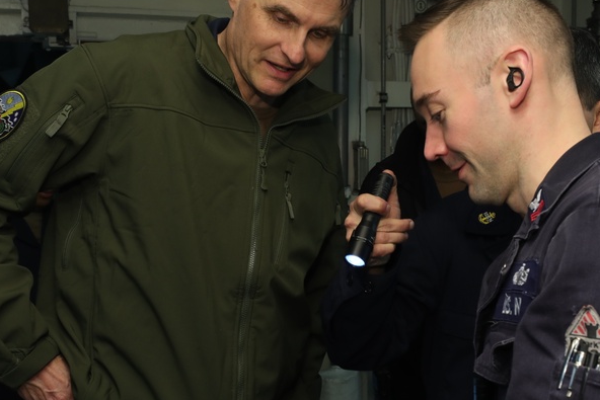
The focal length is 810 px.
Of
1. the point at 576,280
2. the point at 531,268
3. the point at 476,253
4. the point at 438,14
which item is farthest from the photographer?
the point at 476,253

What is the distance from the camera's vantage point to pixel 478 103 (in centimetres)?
134

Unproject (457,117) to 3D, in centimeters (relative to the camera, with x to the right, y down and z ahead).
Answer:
(27, -14, 136)

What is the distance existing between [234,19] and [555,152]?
1114 mm

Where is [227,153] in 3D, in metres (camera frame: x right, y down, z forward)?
(-0.19, -0.12, 2.12)

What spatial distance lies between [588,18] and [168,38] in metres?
3.12

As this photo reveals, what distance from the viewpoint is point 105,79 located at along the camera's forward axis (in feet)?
6.77

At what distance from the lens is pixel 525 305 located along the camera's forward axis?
1.16 m

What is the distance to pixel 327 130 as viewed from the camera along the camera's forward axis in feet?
7.92

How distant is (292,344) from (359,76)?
7.74 ft

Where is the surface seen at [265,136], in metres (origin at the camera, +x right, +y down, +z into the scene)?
(-0.09, -0.17, 2.19)

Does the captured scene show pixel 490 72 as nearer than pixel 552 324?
No

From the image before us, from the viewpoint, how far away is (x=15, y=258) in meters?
2.07

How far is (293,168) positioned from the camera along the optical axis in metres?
2.24

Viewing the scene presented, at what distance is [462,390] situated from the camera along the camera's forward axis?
2.33 meters

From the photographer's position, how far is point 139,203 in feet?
6.76

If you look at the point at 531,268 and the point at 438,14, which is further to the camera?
the point at 438,14

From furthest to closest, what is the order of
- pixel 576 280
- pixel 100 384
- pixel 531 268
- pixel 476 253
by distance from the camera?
pixel 476 253, pixel 100 384, pixel 531 268, pixel 576 280

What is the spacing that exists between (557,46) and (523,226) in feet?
1.14

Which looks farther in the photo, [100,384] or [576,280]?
[100,384]

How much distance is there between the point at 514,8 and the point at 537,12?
43 millimetres

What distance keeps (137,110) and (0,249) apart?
47cm

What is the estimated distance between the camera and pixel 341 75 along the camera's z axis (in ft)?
13.7
